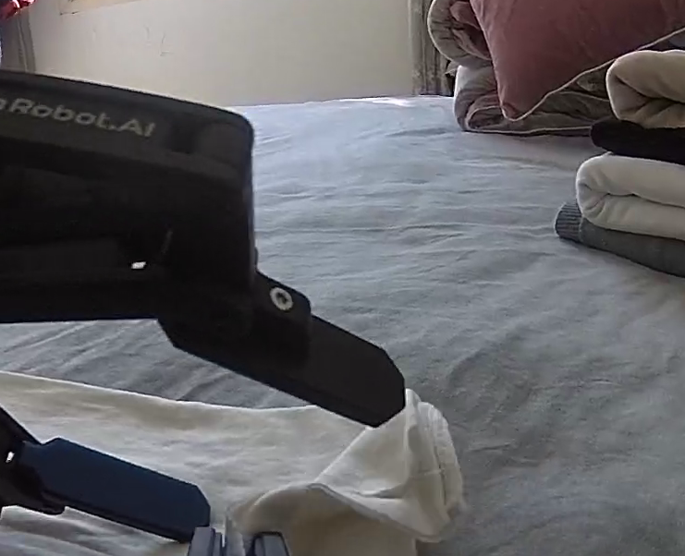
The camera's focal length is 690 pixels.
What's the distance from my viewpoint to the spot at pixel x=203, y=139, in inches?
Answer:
About 4.0 in from the camera.
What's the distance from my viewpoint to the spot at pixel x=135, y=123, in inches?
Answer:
About 3.8 in from the camera.
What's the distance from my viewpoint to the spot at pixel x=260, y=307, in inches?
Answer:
About 4.8 in from the camera.
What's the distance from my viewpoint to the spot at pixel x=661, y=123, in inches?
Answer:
About 17.4 in from the camera.
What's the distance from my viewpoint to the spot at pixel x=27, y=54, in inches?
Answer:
About 105.1 in from the camera.
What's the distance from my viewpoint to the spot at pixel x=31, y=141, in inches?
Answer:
About 3.5 in from the camera.
